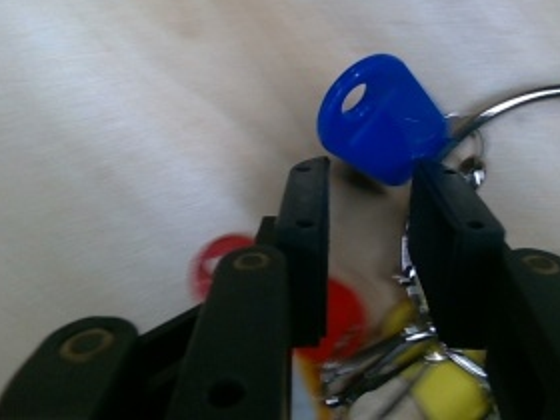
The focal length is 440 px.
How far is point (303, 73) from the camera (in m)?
0.106
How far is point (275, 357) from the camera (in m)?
0.052
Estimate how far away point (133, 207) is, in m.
0.107
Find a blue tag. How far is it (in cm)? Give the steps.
Location: (385, 133)
Opposite edges: (340, 79), (415, 160)
Size in pixels = √((415 − 340)² + (160 − 79)²) = 110 px
Actual size ≈ 2.3 cm
Distance from the camera = focal length × actual size / size in pixels = 440 × 2.3 / 110 = 9.2 cm
